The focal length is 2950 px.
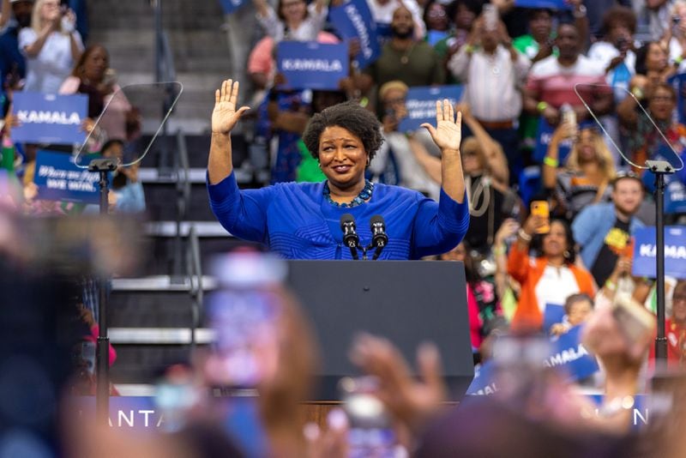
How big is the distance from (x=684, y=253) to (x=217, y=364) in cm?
1076

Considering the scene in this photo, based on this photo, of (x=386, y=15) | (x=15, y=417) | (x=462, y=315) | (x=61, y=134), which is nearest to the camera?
(x=15, y=417)

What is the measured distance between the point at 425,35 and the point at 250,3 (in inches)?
71.6

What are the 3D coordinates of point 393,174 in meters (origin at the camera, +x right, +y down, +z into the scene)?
(0.32, -0.34, 18.61)

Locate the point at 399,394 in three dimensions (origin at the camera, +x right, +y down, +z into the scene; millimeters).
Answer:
(98, 287, 5129)

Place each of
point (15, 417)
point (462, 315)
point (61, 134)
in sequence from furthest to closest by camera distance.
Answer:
point (61, 134), point (462, 315), point (15, 417)

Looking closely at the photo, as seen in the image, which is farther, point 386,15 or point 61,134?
point 386,15

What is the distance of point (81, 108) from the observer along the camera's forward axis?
1756cm

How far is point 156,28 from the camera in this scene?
68.2 feet

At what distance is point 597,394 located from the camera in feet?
29.2

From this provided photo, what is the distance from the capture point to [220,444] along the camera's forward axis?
4.82 meters

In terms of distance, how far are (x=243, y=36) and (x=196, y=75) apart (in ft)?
1.88

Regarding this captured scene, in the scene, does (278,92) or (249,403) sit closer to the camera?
(249,403)

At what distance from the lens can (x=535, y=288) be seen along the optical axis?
1631 centimetres

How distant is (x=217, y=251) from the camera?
553 centimetres

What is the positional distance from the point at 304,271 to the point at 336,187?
7.67ft

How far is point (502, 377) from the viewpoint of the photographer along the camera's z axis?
4.88 metres

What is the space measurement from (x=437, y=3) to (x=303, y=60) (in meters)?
2.92

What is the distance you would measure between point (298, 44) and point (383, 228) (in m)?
9.00

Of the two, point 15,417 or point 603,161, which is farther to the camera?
point 603,161

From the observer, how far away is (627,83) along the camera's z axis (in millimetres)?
19781

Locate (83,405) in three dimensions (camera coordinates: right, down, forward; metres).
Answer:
(-0.47, 0.32, 5.36)

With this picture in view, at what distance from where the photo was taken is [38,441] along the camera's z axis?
15.8 feet
